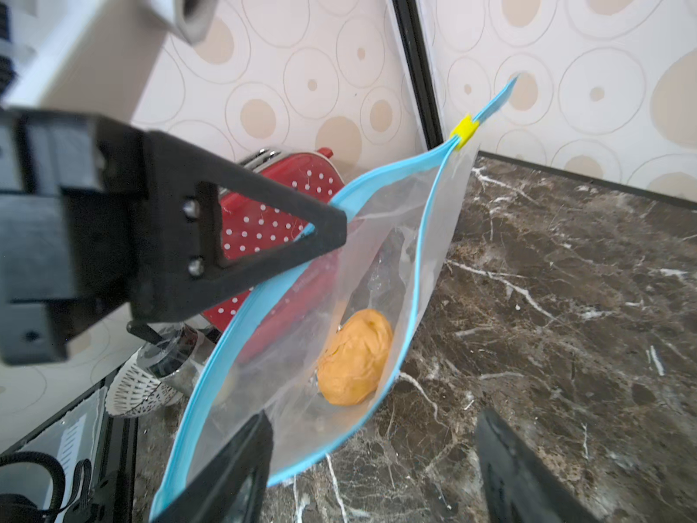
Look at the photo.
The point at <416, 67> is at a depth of 57.4 cm.
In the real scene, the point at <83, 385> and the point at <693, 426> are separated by 81.7 cm, point to point.
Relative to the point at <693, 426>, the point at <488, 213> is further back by 23.4 cm.
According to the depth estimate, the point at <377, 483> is 27.2 cm from the camera.
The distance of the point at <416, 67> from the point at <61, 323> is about 65.3 cm.
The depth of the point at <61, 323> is 9.1 cm.
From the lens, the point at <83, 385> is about 55.9 cm away.
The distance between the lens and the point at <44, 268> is 8.5 cm.
